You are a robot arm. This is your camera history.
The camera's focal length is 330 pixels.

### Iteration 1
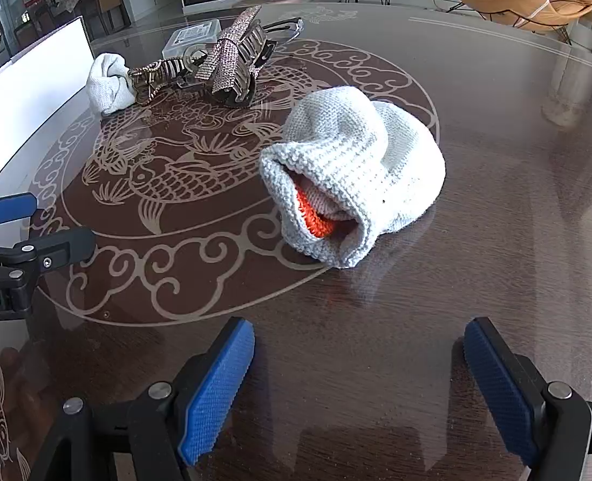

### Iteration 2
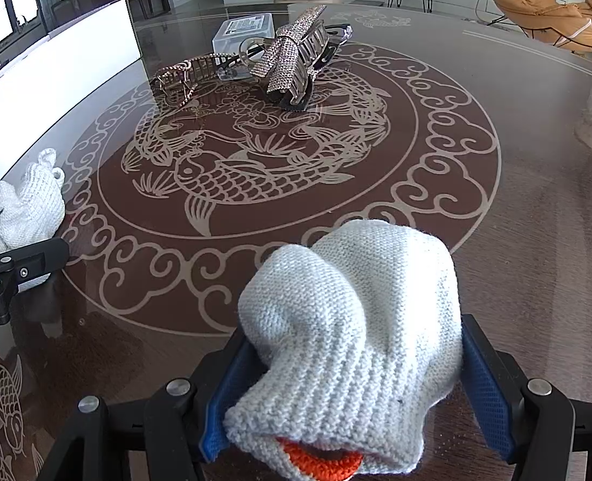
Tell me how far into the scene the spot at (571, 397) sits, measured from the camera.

3.4 inches

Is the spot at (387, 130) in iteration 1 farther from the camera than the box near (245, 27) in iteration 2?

No

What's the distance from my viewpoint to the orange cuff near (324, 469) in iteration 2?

2.8 inches

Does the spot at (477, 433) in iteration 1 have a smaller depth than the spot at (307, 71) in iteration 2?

Yes

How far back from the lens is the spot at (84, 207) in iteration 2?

8.0 inches

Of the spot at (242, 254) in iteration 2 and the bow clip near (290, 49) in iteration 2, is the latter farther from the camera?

Yes

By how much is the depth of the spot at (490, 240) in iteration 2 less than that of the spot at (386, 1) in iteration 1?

76.5 inches

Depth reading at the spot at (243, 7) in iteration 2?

20.1 inches

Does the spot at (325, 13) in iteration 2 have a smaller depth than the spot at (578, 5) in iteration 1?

Yes

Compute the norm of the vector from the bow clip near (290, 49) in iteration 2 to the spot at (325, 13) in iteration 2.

11.4 inches

